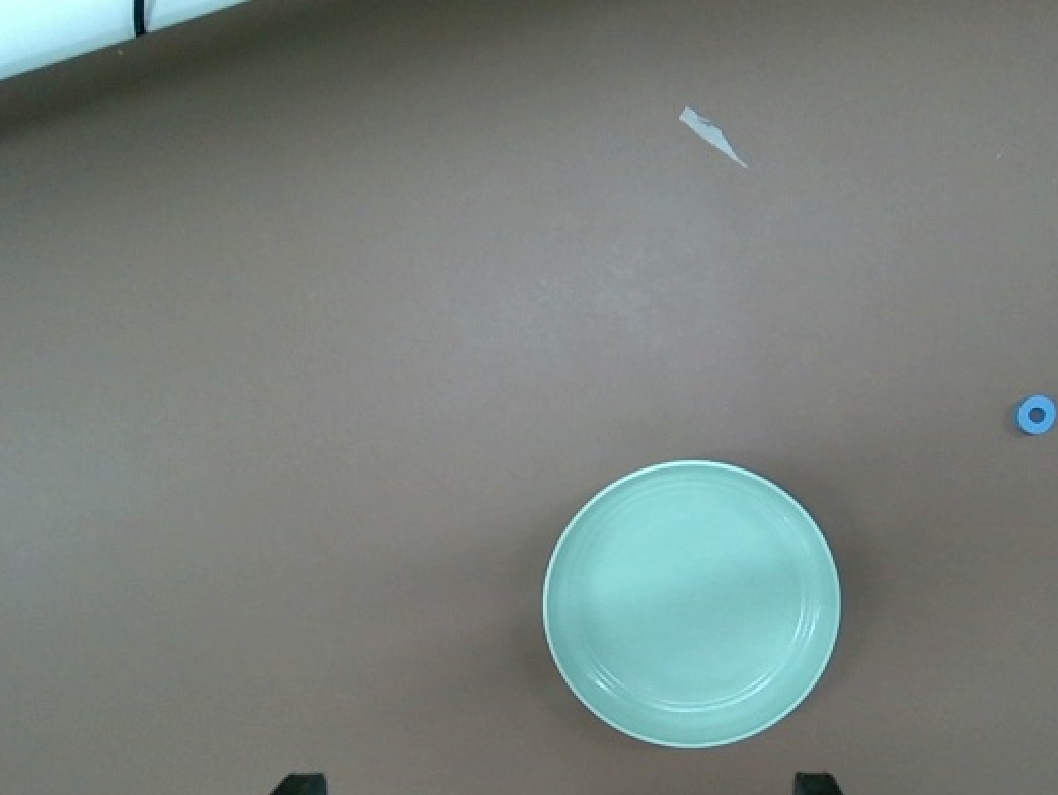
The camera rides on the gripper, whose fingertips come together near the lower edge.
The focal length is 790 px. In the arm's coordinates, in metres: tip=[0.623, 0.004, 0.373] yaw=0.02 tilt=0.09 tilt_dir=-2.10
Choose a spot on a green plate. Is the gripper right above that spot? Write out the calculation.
Green plate: pixel (694, 585)
Where the gripper would land: (624, 493)
Offset right in the picture ≈ 0.048 m
Offset up in the picture ≈ -0.066 m
Picture right, in the arm's axes = (cos(yaw), sin(yaw)) = (cos(0.02), sin(0.02)) = (1.000, 0.020)
Picture up, in the arm's axes = (-sin(yaw), cos(yaw)) = (-0.020, 1.000)
Move = offset right × picture right + offset up × picture up = 0.048 × (1.000, 0.020) + (-0.066) × (-0.020, 1.000) = (0.049, -0.065) m
Goal = tip + move = (0.623, 0.004) + (0.049, -0.065) = (0.672, -0.061) m
Length of the move = √(0.049² + (-0.065)²) = 0.081 m
Lined up (within 0.02 m)? 0.081 ≥ 0.02, so no
